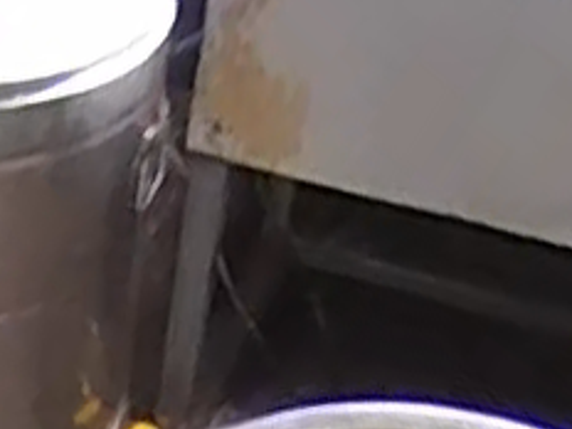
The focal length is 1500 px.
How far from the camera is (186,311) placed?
1.826 m

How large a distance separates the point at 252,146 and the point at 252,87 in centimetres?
7.1

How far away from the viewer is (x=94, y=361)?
1.708 metres

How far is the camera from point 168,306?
1822 millimetres

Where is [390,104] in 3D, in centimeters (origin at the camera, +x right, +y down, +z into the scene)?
(10.6, -11.1, 153.9)

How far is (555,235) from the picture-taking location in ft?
5.166

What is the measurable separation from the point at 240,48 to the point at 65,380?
431 millimetres

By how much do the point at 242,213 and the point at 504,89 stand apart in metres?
0.892

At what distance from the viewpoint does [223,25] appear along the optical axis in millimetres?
1581

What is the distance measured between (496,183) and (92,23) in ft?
1.440

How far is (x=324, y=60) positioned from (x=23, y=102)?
0.356 metres

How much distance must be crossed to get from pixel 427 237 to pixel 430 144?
2.062 ft

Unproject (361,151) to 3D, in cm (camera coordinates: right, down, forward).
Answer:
(7.8, -6.6, 158.7)

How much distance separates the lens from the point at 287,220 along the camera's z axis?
2.288 meters

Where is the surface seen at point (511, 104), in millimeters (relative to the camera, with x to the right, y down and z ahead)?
(217, -107, 1480)

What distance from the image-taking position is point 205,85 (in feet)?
5.290

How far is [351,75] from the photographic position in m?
1.534

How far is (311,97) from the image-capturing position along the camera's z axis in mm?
1566
